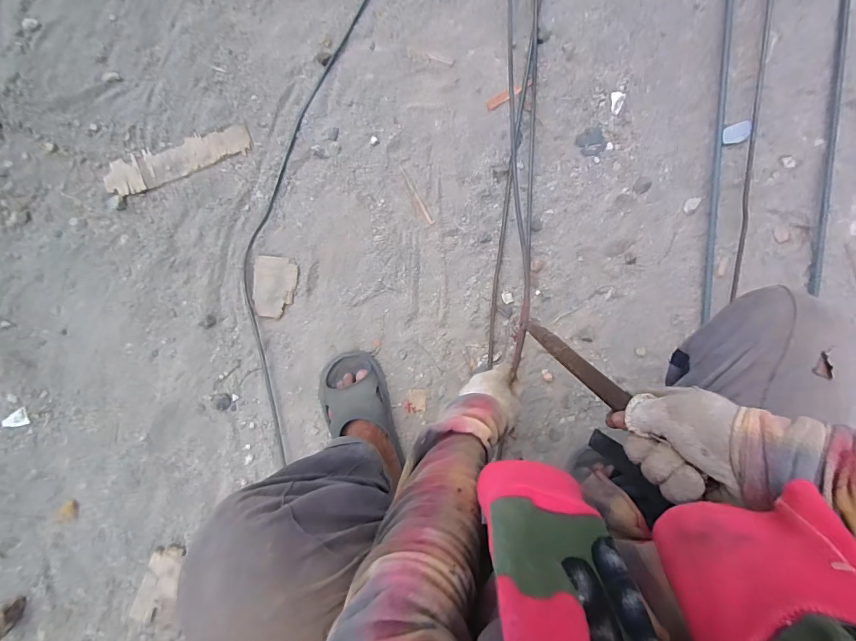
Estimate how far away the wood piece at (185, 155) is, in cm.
73.9
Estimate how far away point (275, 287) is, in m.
0.728
